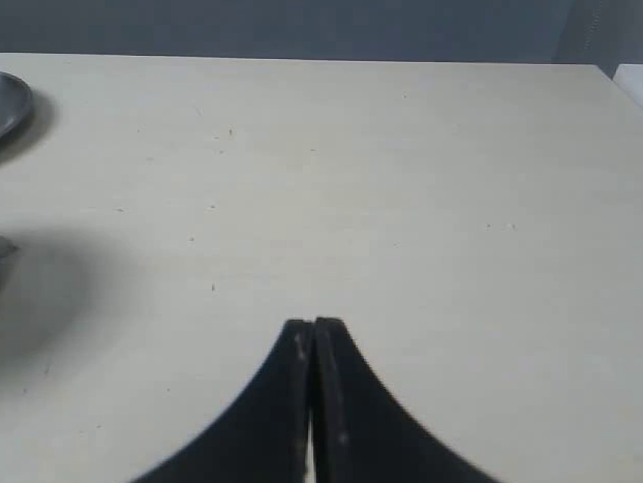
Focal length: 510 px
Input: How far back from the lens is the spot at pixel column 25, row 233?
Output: ~15 inches.
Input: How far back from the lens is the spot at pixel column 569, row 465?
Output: ~11 inches.
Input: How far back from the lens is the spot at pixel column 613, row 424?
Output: ~11 inches.
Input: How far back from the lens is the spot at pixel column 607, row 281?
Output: ~14 inches.
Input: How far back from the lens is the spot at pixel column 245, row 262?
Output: ~14 inches.
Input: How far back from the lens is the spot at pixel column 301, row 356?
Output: ~4 inches.
